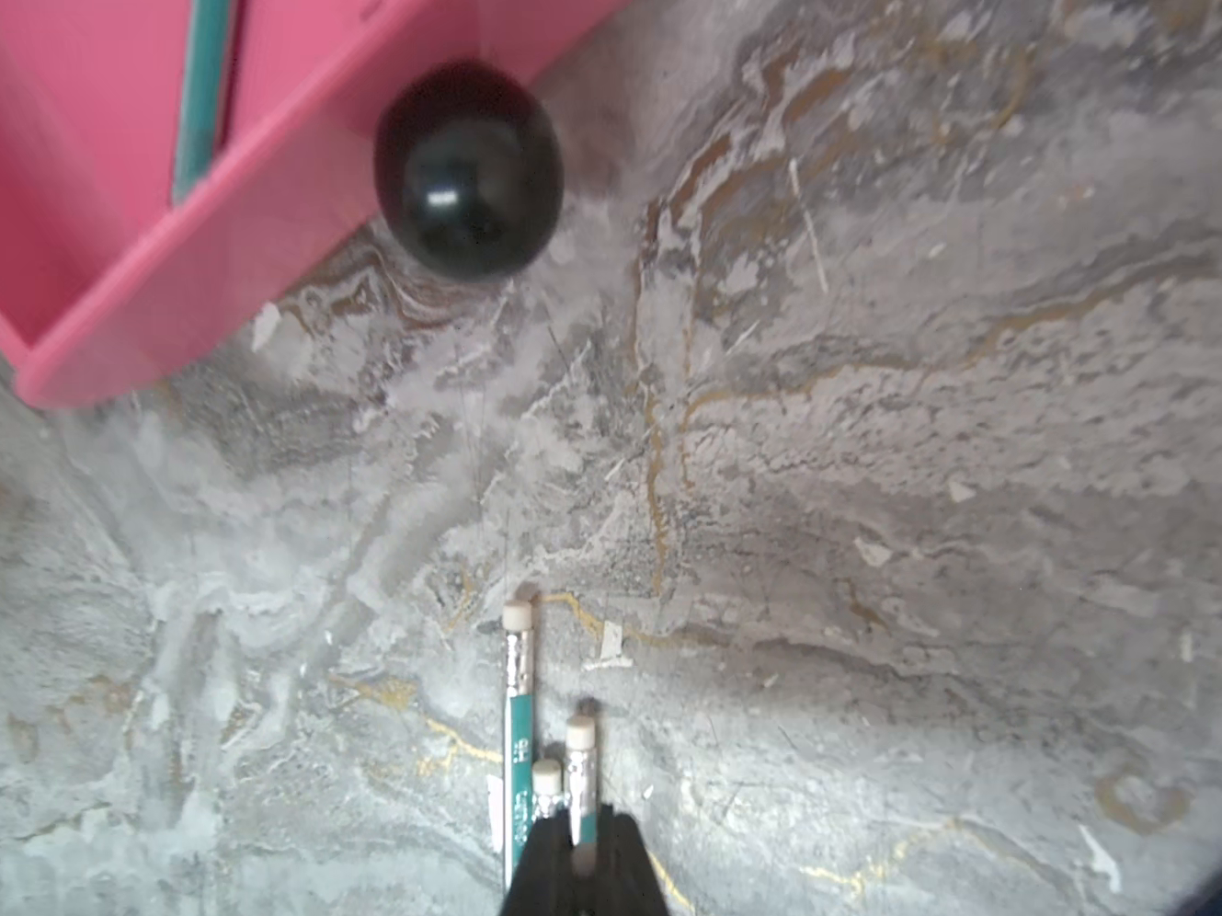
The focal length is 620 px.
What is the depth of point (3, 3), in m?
0.133
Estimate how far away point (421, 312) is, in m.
0.153
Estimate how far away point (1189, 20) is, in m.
0.108
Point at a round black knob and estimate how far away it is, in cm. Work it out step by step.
Pixel: (467, 161)
Endpoints: (377, 191), (558, 153)
Span in the image = √((558 - 377)² + (191 - 153)²) = 185 px
Actual span ≈ 2.9 cm
Depth = focal length · actual span / span in the image = 620 · 2.9 / 185 = 9.7 cm
